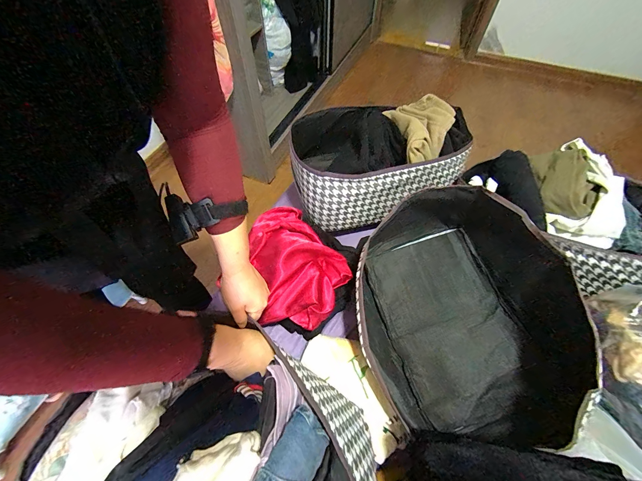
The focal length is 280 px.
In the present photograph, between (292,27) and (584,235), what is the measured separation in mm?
1661

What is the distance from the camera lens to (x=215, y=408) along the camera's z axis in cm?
44.1

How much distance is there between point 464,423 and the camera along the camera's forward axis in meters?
0.54

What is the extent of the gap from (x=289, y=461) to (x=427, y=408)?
1.138ft

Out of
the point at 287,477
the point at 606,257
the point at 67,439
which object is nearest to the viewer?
the point at 287,477

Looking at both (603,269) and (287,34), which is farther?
(287,34)

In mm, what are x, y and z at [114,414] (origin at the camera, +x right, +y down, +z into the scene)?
(-290, 245, 391)

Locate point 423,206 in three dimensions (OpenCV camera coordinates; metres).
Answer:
(0.254, -0.083, 0.689)

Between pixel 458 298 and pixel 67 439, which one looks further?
pixel 458 298

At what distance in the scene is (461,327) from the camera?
0.63m

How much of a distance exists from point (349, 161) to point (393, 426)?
0.64m

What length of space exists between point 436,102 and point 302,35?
1232mm

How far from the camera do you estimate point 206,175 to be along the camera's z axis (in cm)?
36.8

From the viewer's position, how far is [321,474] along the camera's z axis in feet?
1.13

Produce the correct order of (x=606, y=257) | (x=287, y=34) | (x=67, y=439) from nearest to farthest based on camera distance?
(x=67, y=439) < (x=606, y=257) < (x=287, y=34)

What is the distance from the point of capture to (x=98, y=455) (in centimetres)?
37.6

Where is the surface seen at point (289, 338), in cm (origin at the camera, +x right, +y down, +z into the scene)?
(-6.9, 21.7, 61.6)

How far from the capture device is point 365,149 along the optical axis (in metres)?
0.77

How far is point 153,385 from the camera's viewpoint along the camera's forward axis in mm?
429

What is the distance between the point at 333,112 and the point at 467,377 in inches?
28.49

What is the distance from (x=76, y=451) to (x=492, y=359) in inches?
28.90

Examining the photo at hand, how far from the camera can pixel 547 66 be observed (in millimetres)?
1779

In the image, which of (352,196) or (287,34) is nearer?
(352,196)
